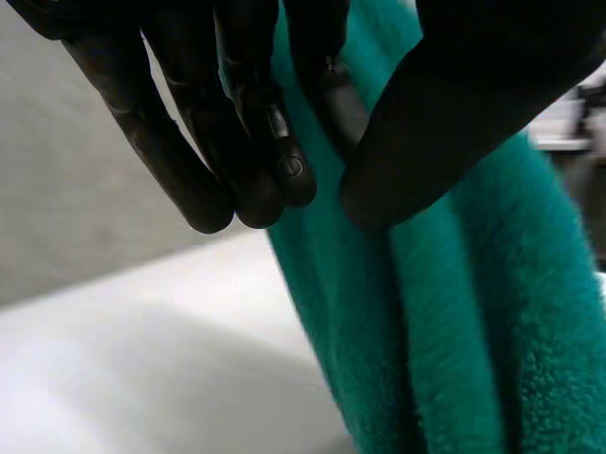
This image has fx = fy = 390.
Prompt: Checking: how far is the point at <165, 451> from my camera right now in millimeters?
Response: 289

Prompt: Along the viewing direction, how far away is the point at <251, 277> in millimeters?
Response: 642

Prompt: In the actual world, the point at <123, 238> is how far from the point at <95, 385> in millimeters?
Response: 375

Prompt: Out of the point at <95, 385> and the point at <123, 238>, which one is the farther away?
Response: point at <123, 238>

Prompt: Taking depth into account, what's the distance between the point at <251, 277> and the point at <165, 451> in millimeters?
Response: 364

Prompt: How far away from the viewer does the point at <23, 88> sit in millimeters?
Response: 553

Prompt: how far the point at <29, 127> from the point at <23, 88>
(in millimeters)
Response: 55

